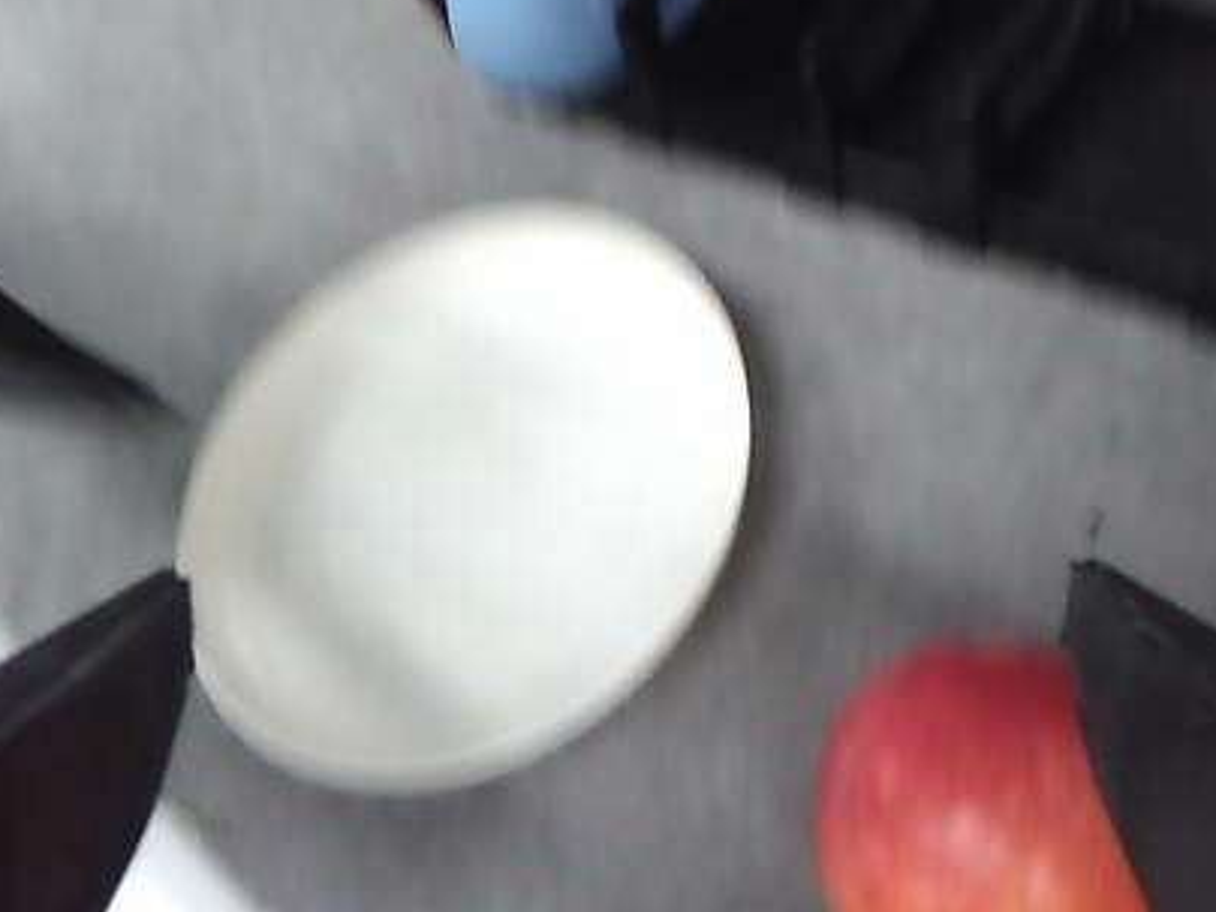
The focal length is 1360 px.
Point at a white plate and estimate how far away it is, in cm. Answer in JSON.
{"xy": [468, 483], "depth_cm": 46.0}
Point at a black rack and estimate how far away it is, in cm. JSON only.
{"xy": [1097, 121], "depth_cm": 44.9}
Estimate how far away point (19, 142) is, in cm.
67.2
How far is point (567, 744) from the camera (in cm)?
40.0
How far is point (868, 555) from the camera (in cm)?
40.0
